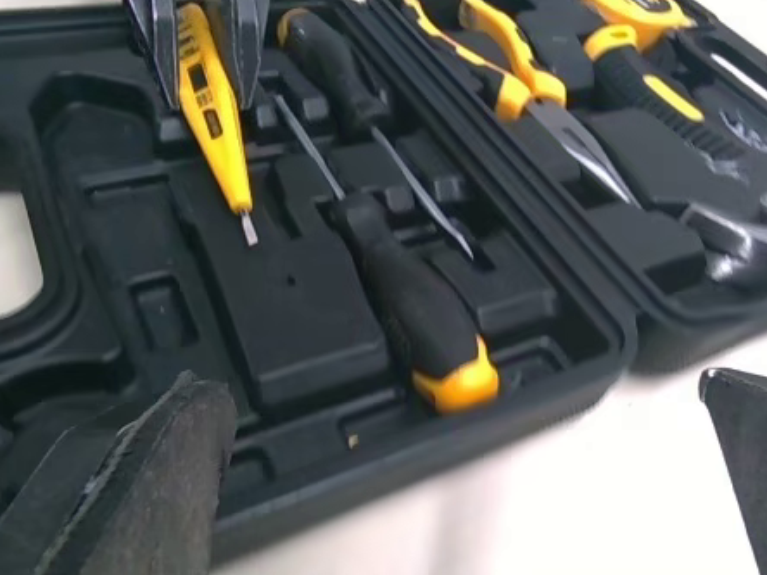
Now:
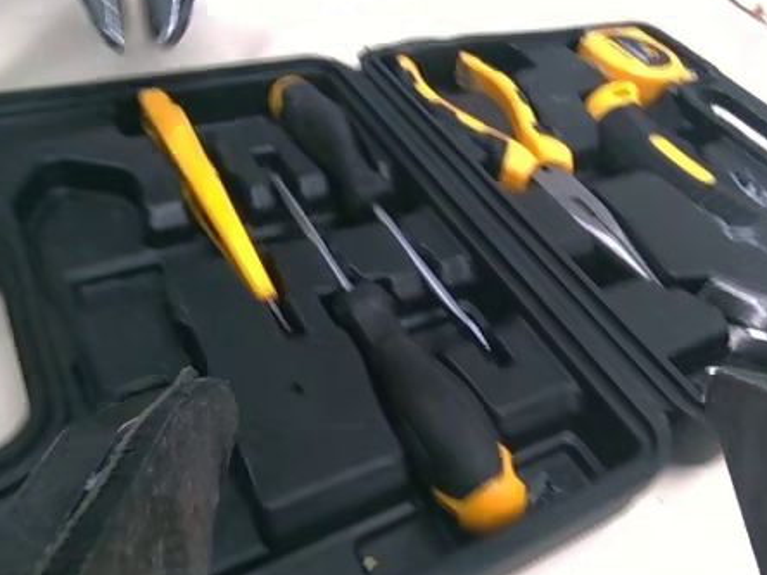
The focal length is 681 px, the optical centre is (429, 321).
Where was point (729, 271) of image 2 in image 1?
[709, 200]
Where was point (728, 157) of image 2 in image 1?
[719, 99]
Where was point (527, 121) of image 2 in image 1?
[525, 58]
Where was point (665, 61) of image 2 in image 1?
[666, 8]
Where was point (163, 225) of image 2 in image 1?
[171, 138]
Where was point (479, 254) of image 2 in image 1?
[470, 175]
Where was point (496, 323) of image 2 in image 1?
[482, 237]
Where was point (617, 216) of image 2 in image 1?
[605, 147]
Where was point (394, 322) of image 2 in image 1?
[386, 229]
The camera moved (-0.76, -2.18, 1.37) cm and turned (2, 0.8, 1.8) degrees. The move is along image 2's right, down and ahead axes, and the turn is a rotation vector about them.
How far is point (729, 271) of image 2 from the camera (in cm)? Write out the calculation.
Same point in image 1: (709, 200)
Lens distortion: small
Corrected for the turn = (709, 200) rotated by (-2, -0.8, -1.8) degrees = (693, 217)
Parallax in y = 217 - 271 = -54 px
Pixels from centre = 217 - 321 = -104 px
Depth = (focal length × move down - pixels from centre × move ahead) / parallax = (681 × (-2.18) - (-104) × 1.37) / (-54) = (-1484.58 - (-142.48)) / (-54) = -1342.1 / (-54) = 24.9 cm
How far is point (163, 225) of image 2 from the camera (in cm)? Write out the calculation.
Same point in image 1: (171, 138)
Lens distortion: small
Corrected for the turn = (171, 138) rotated by (-2, -0.8, -1.8) degrees = (157, 171)
Parallax in y = 171 - 225 = -54 px
Pixels from centre = 171 - 321 = -150 px
Depth = (focal length × move down - pixels from centre × move ahead) / parallax = (681 × (-2.18) - (-150) × 1.37) / (-54) = (-1484.58 - (-205.5)) / (-54) = -1279.08 / (-54) = 23.7 cm
